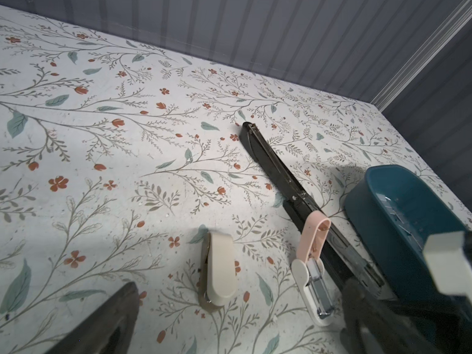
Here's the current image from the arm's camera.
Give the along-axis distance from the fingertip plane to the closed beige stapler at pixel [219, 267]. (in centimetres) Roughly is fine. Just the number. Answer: 7
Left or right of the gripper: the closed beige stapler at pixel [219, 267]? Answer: left
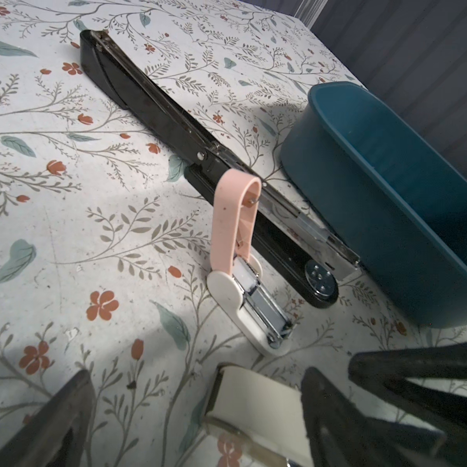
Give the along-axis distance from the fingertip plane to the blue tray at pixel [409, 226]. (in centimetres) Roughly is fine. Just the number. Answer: 12
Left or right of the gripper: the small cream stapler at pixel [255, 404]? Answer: right
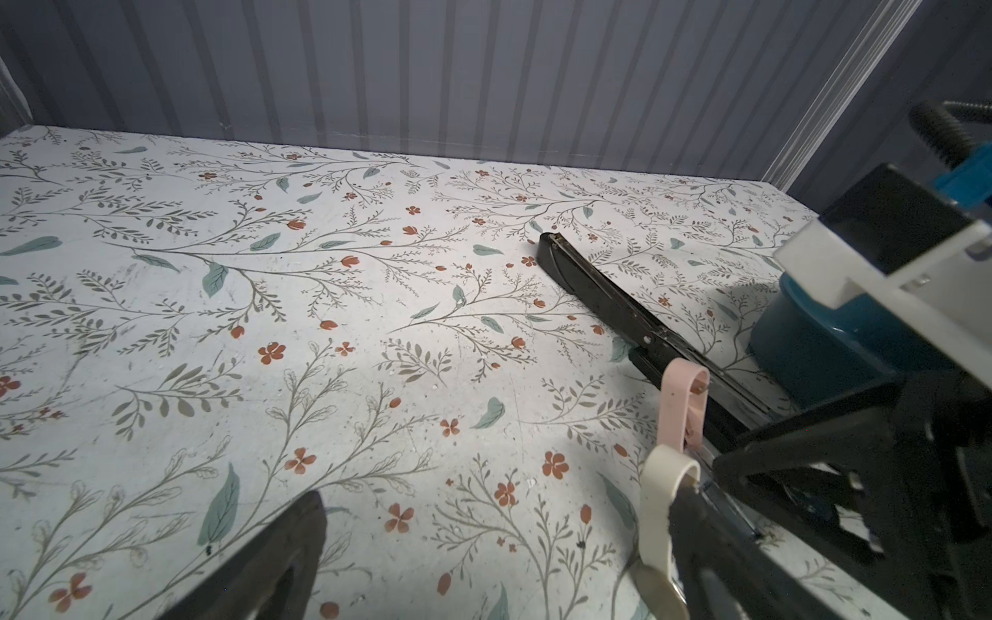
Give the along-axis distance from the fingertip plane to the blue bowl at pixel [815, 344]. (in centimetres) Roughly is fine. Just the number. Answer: 15
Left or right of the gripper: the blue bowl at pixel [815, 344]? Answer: right
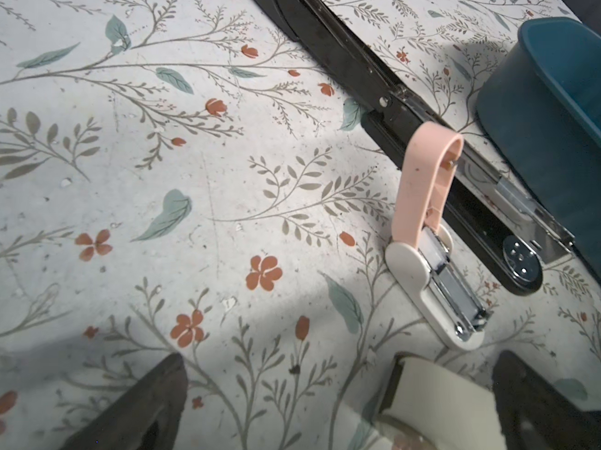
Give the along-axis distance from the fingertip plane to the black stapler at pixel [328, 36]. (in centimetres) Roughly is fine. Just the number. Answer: 17
